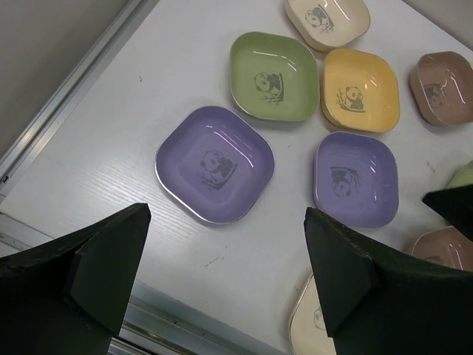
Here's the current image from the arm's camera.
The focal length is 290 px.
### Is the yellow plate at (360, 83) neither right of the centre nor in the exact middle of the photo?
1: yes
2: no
2: no

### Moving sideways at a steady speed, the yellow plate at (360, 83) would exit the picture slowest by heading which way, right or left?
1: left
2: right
1: left

